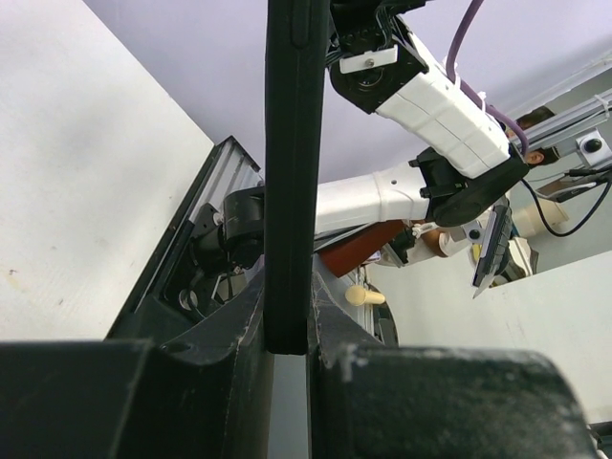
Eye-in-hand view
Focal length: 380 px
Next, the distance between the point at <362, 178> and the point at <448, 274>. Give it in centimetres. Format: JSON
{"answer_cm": 244}
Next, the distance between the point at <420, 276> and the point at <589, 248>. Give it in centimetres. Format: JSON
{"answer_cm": 108}
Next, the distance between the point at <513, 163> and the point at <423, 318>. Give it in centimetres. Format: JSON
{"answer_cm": 236}
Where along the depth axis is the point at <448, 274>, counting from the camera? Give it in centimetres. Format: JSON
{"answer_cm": 270}
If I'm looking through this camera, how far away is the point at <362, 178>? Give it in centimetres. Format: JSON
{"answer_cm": 49}
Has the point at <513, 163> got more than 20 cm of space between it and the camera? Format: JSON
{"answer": true}
